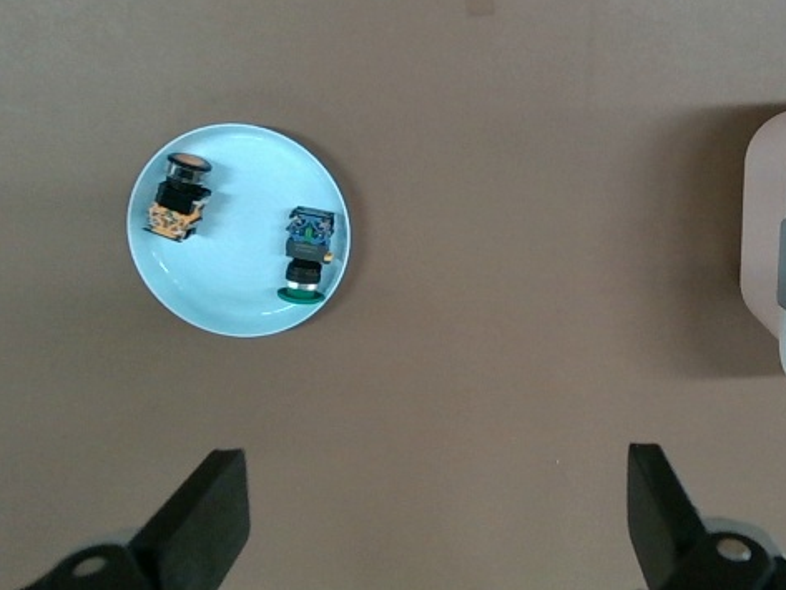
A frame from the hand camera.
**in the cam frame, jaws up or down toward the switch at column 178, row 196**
up

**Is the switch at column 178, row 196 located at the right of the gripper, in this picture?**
No

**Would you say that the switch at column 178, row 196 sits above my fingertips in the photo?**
Yes

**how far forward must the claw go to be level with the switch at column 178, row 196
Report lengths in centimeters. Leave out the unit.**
36.2

